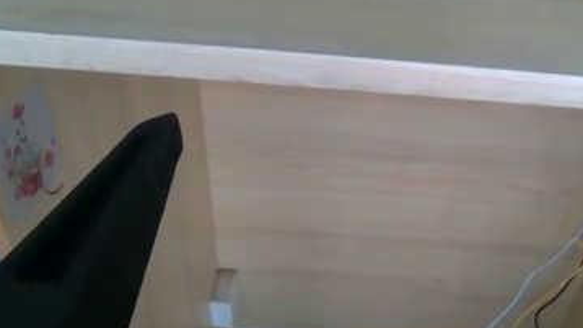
depth of the counter seen at (318,20)
roughly 10.6 in
How far does the camera sit from the spot at pixel (412,279)?
roughly 39.9 in
From where this photo was taken, how far away is the spot at pixel (341,144)?
roughly 32.2 in
Estimate the distance between the camera and the spot at pixel (430,115).
roughly 30.4 in
So how far away from us is the spot at pixel (323,13) in this picture?
roughly 11.0 in
By how much does the camera's distance to the spot at pixel (435,292) exceed its distance to the spot at pixel (65,168)?
roughly 23.9 in
I want to know how far the spot at pixel (65,168) is from the counter seen at (318,20).
roughly 10.1 in
